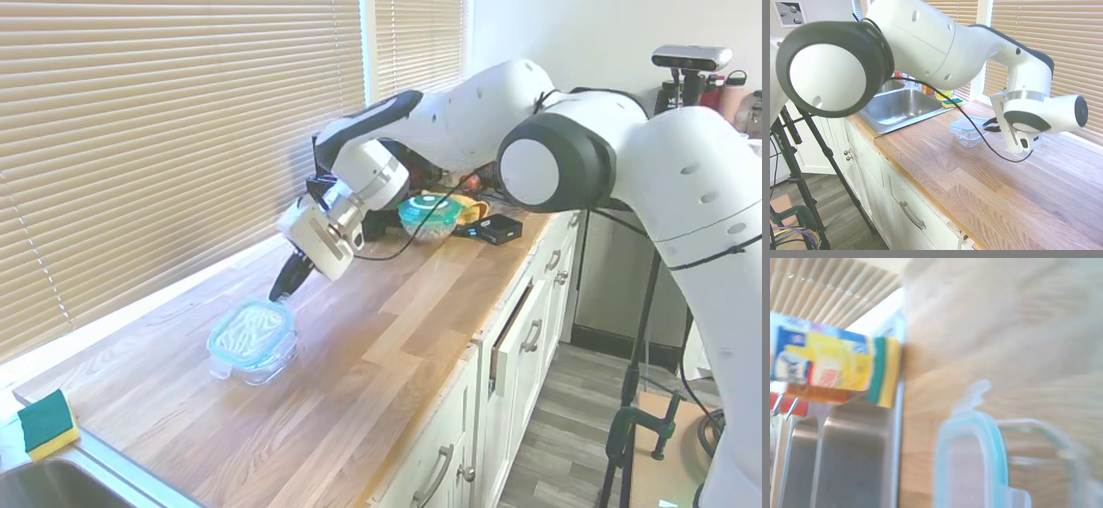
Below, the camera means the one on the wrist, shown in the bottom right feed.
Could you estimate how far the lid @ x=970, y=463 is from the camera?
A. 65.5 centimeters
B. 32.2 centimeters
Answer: B. 32.2 centimeters
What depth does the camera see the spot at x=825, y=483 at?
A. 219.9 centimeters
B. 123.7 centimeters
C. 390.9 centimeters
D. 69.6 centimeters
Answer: D. 69.6 centimeters
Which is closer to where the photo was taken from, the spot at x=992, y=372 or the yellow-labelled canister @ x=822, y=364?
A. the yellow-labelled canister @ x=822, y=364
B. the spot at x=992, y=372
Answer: B. the spot at x=992, y=372
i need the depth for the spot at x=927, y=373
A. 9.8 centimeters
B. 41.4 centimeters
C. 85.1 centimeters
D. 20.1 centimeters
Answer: B. 41.4 centimeters
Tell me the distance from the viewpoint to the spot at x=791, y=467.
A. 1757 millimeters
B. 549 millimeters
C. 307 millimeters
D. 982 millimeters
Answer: D. 982 millimeters
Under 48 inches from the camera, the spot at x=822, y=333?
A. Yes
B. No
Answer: A. Yes
